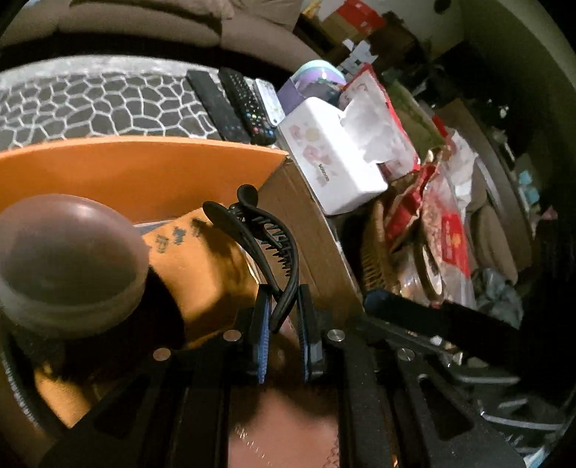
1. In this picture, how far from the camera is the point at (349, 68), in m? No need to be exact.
1.41
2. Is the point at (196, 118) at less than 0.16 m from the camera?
Nope.
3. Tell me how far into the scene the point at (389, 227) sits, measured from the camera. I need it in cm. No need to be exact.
34
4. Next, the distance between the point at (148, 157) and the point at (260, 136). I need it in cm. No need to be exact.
22
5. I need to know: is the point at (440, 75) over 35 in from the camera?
Yep.
